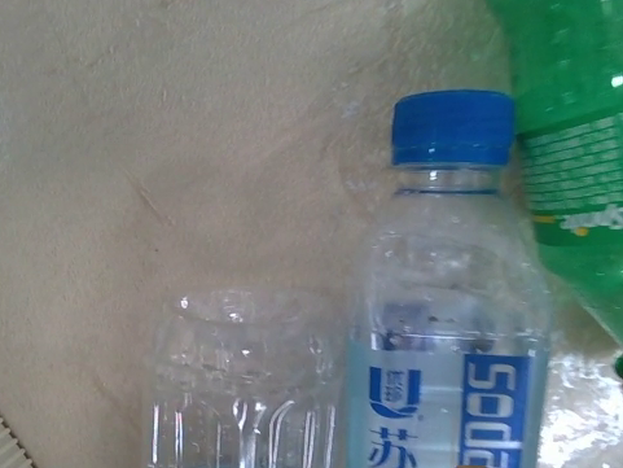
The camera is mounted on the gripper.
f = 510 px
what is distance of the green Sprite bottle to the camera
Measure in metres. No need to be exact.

The green Sprite bottle has a depth from the camera of 0.11 m.

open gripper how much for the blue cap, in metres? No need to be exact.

For the blue cap, the width is 0.02 m.

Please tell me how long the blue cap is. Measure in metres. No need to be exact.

The object referred to as the blue cap is roughly 0.03 m long.

